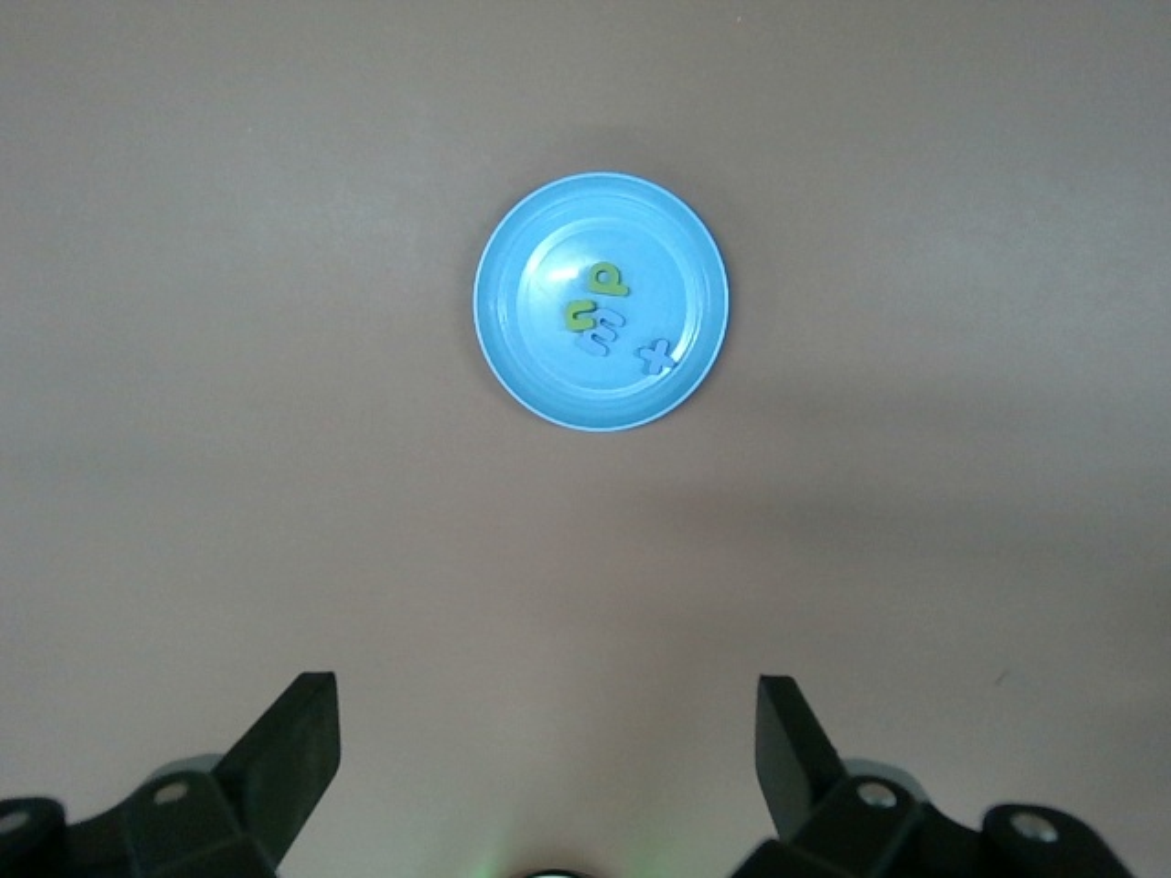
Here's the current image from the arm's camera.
The photo places the blue plate at a depth of 0.581 m.
The estimated width of the blue plate is 0.201 m.
